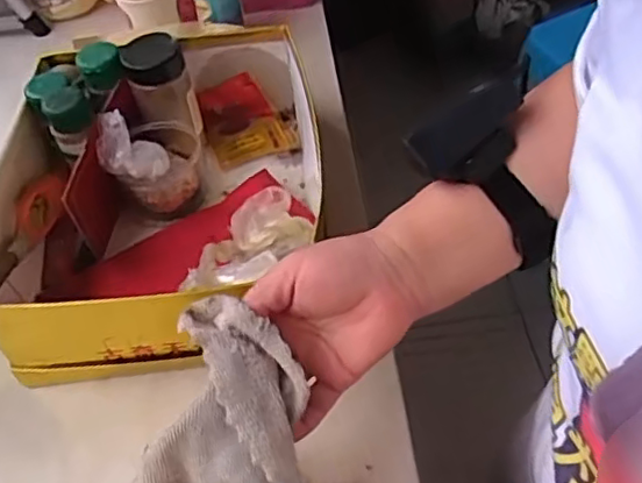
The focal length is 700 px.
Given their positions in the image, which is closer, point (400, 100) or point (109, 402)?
point (109, 402)

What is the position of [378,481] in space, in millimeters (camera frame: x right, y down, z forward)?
(39, 163, 468)

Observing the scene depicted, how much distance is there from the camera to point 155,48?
638mm

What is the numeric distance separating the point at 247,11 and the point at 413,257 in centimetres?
57.1

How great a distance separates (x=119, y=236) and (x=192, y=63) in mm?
192

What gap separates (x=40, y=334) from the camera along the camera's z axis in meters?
0.49

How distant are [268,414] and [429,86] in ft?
4.93

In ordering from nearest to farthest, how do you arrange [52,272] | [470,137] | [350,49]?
[470,137] < [52,272] < [350,49]

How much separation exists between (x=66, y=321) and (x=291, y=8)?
0.55 meters

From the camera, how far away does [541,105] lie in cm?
42.6

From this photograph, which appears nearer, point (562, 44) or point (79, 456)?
point (79, 456)

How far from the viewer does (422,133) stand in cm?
40.1

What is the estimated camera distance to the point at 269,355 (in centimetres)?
40.5

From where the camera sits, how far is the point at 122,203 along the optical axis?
61.8cm

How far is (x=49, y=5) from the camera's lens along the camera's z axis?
856 millimetres

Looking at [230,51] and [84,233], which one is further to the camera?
[230,51]

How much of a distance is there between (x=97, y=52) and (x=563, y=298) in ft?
1.61

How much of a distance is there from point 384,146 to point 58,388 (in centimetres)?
132.5

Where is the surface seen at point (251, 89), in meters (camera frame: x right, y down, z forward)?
(-0.070, -0.153, 0.704)

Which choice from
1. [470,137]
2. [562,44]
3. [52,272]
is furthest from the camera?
[562,44]

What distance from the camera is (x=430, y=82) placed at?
178.6 centimetres

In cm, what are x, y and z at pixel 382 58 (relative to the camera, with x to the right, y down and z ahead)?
(15.4, -46.0, 177.2)

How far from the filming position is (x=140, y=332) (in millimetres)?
490
